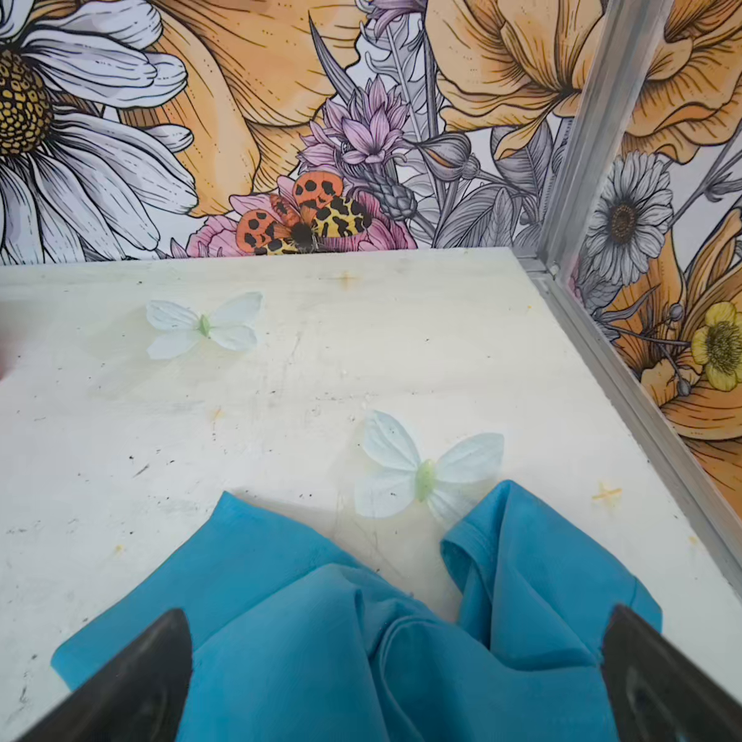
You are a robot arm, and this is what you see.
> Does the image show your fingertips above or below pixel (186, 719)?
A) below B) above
B) above
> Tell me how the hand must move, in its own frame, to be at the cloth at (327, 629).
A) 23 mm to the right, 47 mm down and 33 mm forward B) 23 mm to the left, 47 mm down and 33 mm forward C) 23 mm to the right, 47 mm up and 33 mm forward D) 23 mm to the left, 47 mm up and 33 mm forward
B) 23 mm to the left, 47 mm down and 33 mm forward
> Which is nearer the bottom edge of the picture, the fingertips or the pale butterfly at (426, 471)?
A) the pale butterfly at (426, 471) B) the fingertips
B) the fingertips
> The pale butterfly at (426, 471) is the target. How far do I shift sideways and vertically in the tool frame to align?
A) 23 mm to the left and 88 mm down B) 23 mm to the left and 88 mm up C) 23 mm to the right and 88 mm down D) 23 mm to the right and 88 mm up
C) 23 mm to the right and 88 mm down
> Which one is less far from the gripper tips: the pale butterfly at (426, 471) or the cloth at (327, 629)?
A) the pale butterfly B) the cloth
B) the cloth
